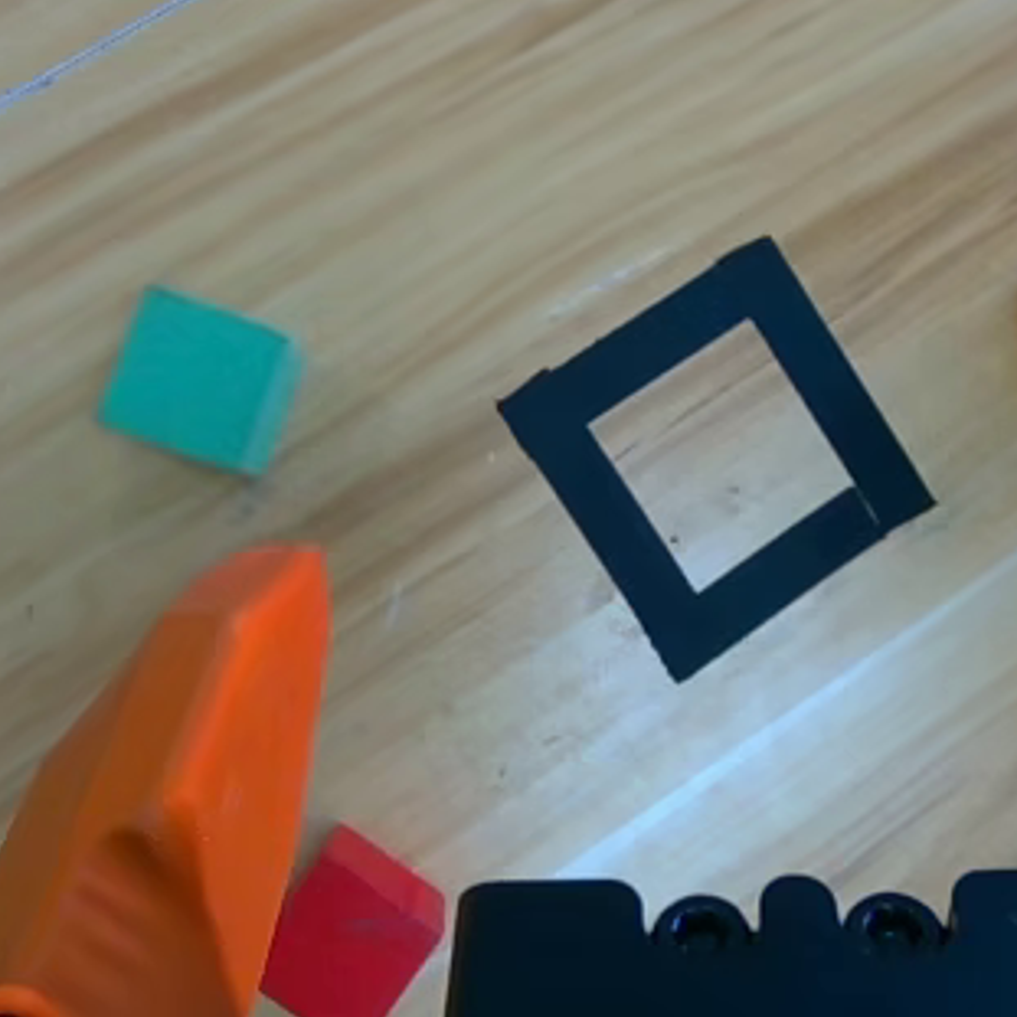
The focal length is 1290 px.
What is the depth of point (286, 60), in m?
0.389
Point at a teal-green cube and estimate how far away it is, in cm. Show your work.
Pixel: (201, 384)
Endpoints: (122, 353), (285, 412)
Size in the image = √((285 − 122)² + (412 − 353)²) = 173 px
True size ≈ 4.5 cm
Depth = focal length × true size / size in the image = 1290 × 4.5 / 173 = 33.6 cm
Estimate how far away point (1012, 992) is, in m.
0.073
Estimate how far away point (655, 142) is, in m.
0.404
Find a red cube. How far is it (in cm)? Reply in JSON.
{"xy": [361, 923], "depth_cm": 34.4}
